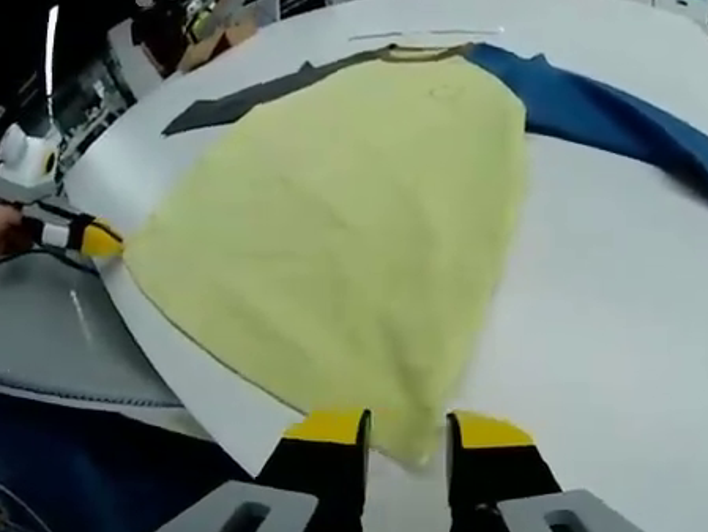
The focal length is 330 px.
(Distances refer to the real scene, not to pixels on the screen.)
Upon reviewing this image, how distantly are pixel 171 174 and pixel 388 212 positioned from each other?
32.8 centimetres

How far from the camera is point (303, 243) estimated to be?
0.665ft

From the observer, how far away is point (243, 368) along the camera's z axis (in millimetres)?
170

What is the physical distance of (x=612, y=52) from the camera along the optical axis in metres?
0.255

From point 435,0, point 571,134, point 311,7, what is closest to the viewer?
point 571,134

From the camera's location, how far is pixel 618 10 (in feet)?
1.252

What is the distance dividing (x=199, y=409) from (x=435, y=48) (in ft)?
1.473

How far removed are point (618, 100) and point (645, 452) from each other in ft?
0.813

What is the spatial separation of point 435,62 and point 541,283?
0.273m

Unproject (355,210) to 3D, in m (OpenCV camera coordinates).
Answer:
(0.001, -0.034, 0.202)

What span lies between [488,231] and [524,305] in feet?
0.143

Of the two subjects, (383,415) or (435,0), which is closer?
(383,415)

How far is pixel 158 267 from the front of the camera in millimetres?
258

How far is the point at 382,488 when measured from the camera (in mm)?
113

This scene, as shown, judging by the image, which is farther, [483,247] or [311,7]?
[311,7]

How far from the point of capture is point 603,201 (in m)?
0.142

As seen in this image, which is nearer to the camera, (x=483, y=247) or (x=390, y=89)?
(x=483, y=247)

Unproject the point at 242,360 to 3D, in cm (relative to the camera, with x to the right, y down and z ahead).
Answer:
(-6.3, 5.2, 17.3)

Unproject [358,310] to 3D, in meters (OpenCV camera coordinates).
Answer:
(0.002, 0.022, 0.163)

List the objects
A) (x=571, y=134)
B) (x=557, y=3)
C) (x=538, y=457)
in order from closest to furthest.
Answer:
(x=538, y=457), (x=571, y=134), (x=557, y=3)

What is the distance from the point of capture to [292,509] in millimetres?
56

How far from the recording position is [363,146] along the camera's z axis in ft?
0.780

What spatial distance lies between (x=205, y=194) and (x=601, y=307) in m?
0.315
